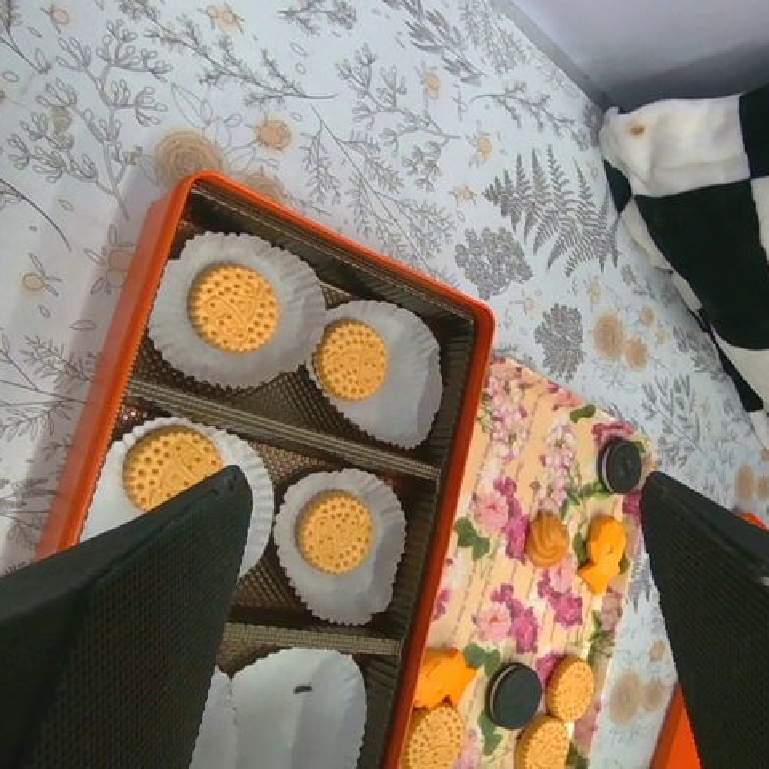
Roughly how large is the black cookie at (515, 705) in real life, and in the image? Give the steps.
Actual span ≈ 4.6 cm
Edge pixels: (515, 664), (515, 728)
Span in the image = 728 − 664 = 64 px
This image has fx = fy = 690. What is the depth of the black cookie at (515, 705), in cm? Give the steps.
Depth = focal length × actual span / span in the image = 690 × 4.6 / 64 = 49.6 cm
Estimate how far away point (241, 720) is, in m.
0.376
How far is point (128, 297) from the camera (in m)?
0.328
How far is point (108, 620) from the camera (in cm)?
8.7
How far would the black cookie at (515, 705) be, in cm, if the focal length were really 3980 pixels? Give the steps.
Depth = focal length × actual span / span in the image = 3980 × 4.6 / 64 = 286.1 cm
